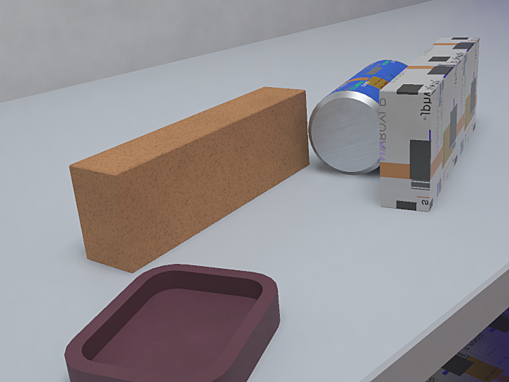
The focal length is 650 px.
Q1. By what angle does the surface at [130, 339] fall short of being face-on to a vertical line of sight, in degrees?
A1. approximately 0°

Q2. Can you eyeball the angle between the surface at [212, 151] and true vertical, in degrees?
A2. approximately 0°

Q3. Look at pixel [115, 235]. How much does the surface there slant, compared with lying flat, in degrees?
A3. approximately 90°

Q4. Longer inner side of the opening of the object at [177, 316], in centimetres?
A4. approximately 8.0 centimetres

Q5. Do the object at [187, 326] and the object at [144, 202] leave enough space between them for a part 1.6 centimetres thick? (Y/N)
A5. Y

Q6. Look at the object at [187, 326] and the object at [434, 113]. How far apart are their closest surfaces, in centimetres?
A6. approximately 13.9 centimetres

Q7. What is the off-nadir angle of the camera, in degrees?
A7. approximately 68°

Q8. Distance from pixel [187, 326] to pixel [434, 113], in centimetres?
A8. approximately 21.0 centimetres

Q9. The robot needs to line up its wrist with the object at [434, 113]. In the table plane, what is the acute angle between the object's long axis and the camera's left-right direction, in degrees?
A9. approximately 64°

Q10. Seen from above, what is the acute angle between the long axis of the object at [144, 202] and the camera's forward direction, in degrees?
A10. approximately 37°

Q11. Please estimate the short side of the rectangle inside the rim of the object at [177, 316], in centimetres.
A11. approximately 6.3 centimetres

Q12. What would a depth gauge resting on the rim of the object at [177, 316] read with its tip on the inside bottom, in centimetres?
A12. approximately 1.1 centimetres

